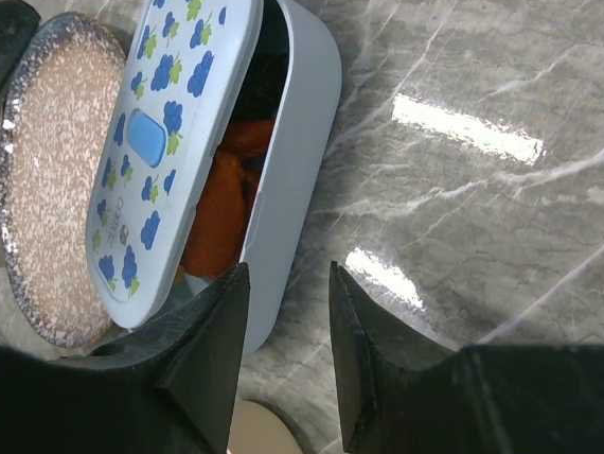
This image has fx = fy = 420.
Question: What is the distance between the camera and the point at (474, 31) in inches? Return JSON.
Answer: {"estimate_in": 6.2}

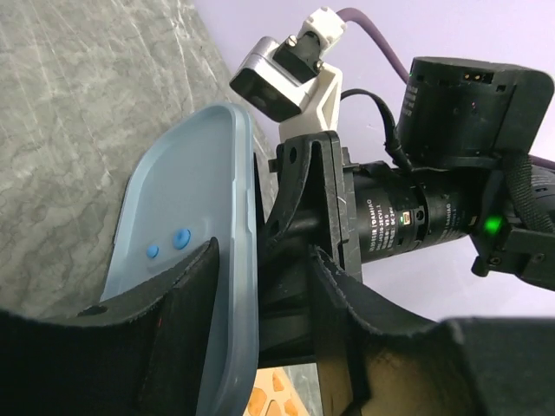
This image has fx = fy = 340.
Question: What is the distance between the camera and the point at (199, 217) in inches? Return JSON.
Answer: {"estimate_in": 6.7}

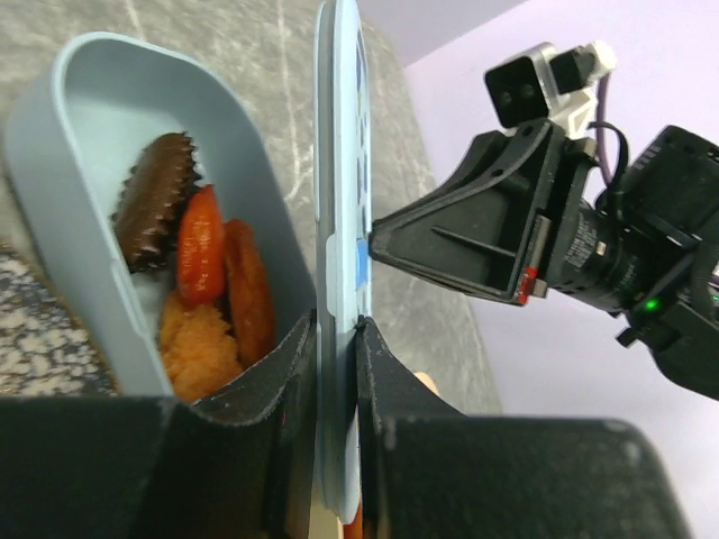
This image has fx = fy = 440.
Question: What is the distance between the camera and the point at (121, 99) in inches? Return JSON.
Answer: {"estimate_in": 7.4}

